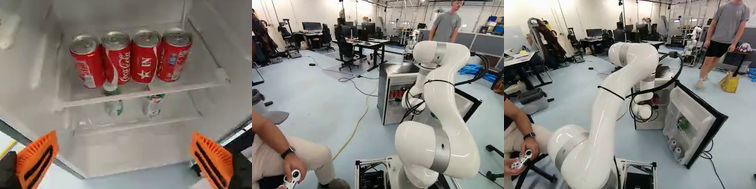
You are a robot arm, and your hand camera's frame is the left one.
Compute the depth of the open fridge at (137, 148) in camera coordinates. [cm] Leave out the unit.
66.9
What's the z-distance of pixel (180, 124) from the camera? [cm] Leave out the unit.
67.3
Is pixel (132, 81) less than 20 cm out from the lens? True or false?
False.
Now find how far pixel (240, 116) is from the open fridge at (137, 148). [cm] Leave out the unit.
40.2
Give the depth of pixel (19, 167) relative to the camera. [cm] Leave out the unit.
12.0
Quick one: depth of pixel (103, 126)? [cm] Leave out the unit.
51.5
